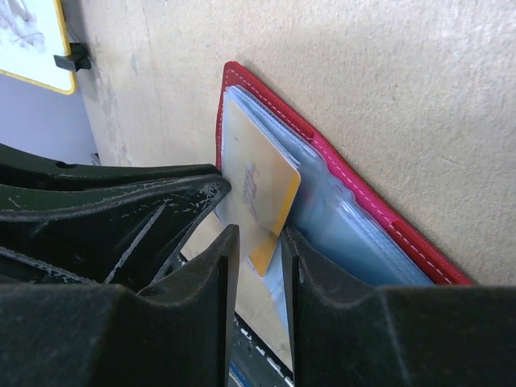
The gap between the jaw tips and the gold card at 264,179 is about 2.5 cm.
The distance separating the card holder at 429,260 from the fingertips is 7.5 cm.
